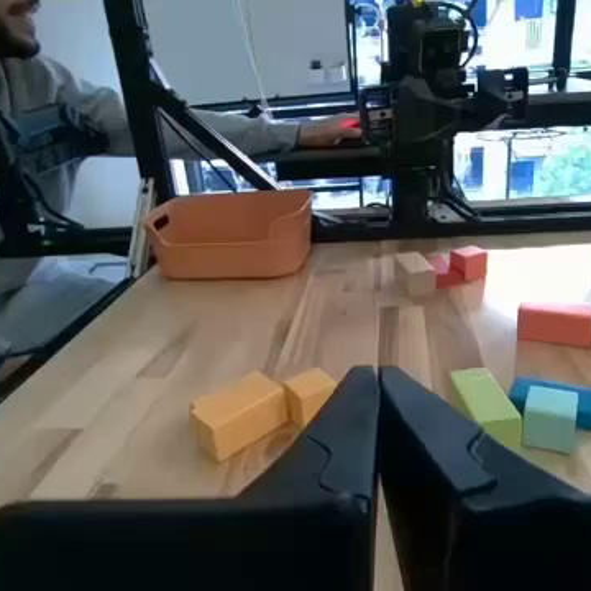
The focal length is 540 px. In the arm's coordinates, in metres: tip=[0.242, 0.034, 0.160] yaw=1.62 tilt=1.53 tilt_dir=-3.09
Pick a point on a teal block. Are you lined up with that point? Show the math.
Teal block: pixel (552, 407)
Where the gripper would land, going straight down: below the picture
Gap right in the picture ≈ 0.118 m
Gap up in the picture ≈ 0.185 m
Picture right, in the arm's axes = (cos(yaw), sin(yaw)) = (cos(1.62), sin(1.62)) = (-0.049, 0.999)
Picture up, in the arm's axes = (-sin(yaw), cos(yaw)) = (-0.999, -0.049)
Move = gap right × picture right + gap up × picture up = 0.118 × (-0.049, 0.999) + 0.185 × (-0.999, -0.049) = (-0.191, 0.109) m
New position = tip + move = (0.242, 0.034) + (-0.191, 0.109) = (0.051, 0.143) m
Distance to move = √((-0.191)² + 0.109²) = 0.220 m
Lined up (within 0.02 m)? 0.220 ≥ 0.02, so no
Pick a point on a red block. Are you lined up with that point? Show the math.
Red block: pixel (552, 322)
Where the gripper would land, going straight down: below the picture
Gap right in the picture ≈ 0.168 m
Gap up in the picture ≈ 0.316 m
Picture right, in the arm's axes = (cos(yaw), sin(yaw)) = (cos(1.62), sin(1.62)) = (-0.049, 0.999)
Picture up, in the arm's axes = (-sin(yaw), cos(yaw)) = (-0.999, -0.049)
Move = gap right × picture right + gap up × picture up = 0.168 × (-0.049, 0.999) + 0.316 × (-0.999, -0.049) = (-0.324, 0.152) m
New position = tip + move = (0.242, 0.034) + (-0.324, 0.152) = (-0.082, 0.186) m
Distance to move = √((-0.324)² + 0.152²) = 0.358 m
Lined up (within 0.02 m)? 0.358 ≥ 0.02, so no
